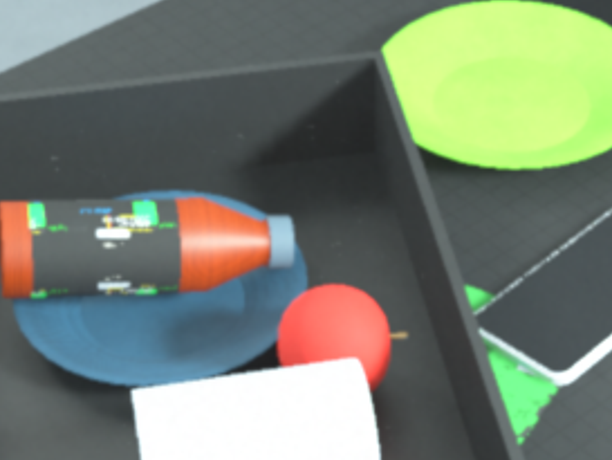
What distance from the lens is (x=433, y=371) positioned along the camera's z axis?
1128mm

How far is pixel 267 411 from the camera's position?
96.9cm

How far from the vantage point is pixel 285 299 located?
115.5 centimetres

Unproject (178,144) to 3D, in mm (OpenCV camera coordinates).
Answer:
(-78, -52, 1253)

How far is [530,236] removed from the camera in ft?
3.999

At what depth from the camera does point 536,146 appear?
4.197 ft

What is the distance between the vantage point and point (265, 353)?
1.144 metres

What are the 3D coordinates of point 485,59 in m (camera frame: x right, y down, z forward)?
(0.120, -0.114, 1.353)

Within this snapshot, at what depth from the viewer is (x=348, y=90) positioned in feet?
4.094

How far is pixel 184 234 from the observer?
1.132m

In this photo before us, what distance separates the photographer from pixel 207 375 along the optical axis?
1105mm
